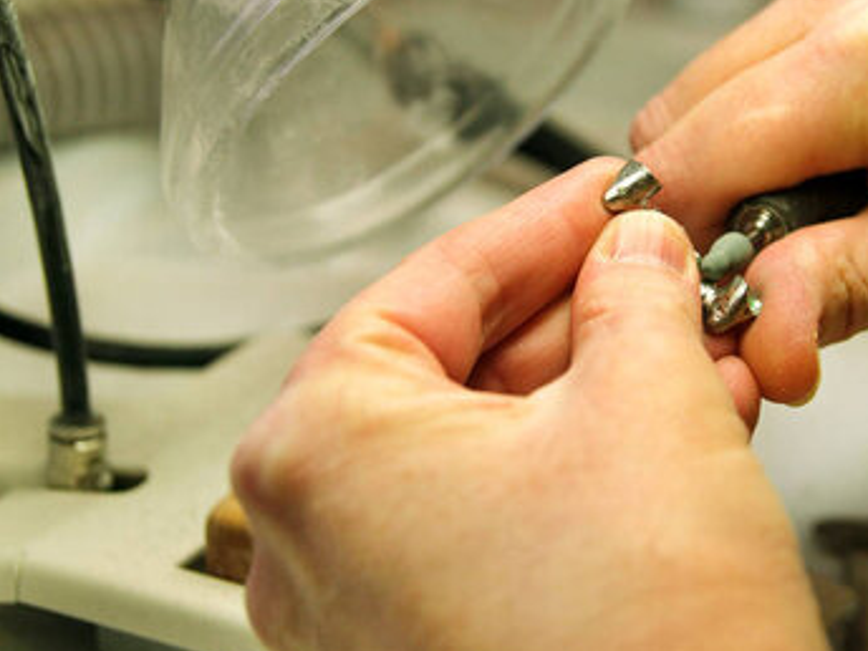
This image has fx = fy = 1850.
Distance of the wooden block from the lens? Report lengths in cm.
49.5 cm
Distance of the spot at (813, 142) from the lens? Report lengths in cm.
50.3 cm
Distance of the spot at (586, 190) from the lens? Report lengths in cm.
48.1 cm
Distance of the spot at (387, 107) from the lens? Report lengths in cm.
63.1 cm
Distance of the spot at (697, 533) from the lens? Report lengths in cm.
38.2 cm
distance the wooden block near (228, 541) and the spot at (813, 142)
Report lengths in cm.
19.1 cm
